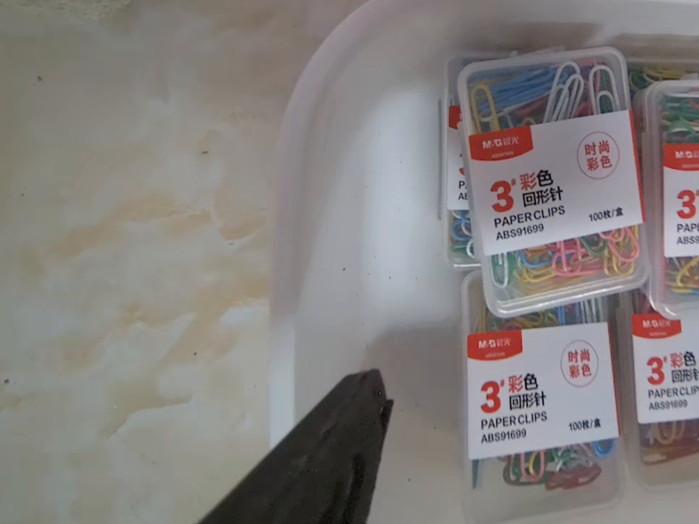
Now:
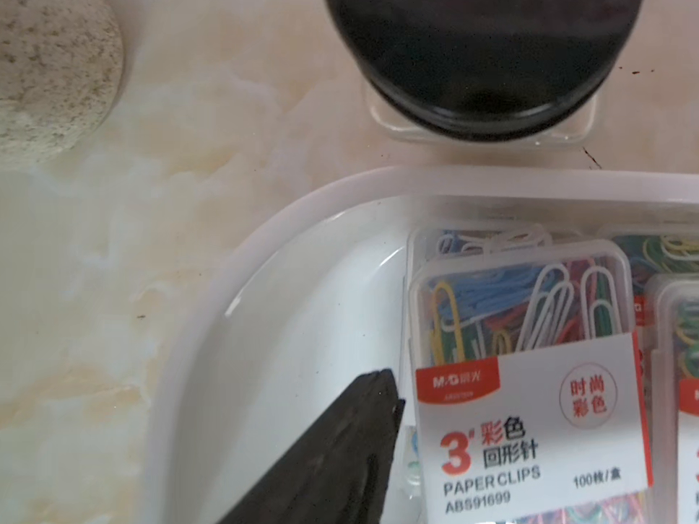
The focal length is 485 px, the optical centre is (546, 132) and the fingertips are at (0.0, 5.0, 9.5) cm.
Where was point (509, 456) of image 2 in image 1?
[541, 198]
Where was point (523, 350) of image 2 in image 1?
[549, 122]
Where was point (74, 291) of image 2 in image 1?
[141, 130]
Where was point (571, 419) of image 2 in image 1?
[586, 172]
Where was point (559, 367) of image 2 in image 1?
[576, 134]
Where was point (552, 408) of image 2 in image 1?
[572, 164]
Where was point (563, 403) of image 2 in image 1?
[580, 160]
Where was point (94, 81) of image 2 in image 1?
out of view
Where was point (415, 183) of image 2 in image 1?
out of view
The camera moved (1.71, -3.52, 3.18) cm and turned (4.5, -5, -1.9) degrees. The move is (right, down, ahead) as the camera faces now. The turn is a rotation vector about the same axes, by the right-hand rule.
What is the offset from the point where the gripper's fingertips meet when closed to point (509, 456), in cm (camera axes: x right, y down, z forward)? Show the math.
In image 1: (541, 198)
Lens distortion: small
Corrected for the turn = (541, 198) rotated by (-4.5, 5, 1.9) degrees = (581, 238)
Parallax in y = 238 - 456 = -218 px
Pixels from centre = 238 - 132 = 106 px
Depth = (focal length · move down - pixels from centre · move ahead) / parallax = (485 · (-3.52) - 106 · 3.18) / (-218) = (-1707.2 - 337.08) / (-218) = -2044.28 / (-218) = 9.4 cm
Right of the camera ≈ -0.7 cm
Down from the camera ≈ 5.9 cm
Offset = (right, down, depth) - fingertips = (-0.7, 5.9, 9.4) - (0.0, 5.0, 9.5) = (-0.7, 0.9, -0.1) cm
Would closing now pinch that exact spot? yes
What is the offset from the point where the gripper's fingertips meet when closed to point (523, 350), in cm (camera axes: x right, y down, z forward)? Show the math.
In image 1: (549, 122)
Lens distortion: small
Corrected for the turn = (549, 122) rotated by (-4.5, 5, 1.9) degrees = (591, 161)
Parallax in y = 161 - 350 = -189 px
Pixels from centre = 161 - 132 = 29 px
Depth = (focal length · move down - pixels from centre · move ahead) / parallax = (485 · (-3.52) - 29 · 3.18) / (-189) = (-1707.2 - 92.22) / (-189) = -1799.42 / (-189) = 9.5 cm
Right of the camera ≈ -0.5 cm
Down from the camera ≈ 4.0 cm
Offset = (right, down, depth) - fingertips = (-0.5, 4.0, 9.5) - (0.0, 5.0, 9.5) = (-0.5, -1.0, 0.0) cm
Would closing now pinch that exact spot? yes
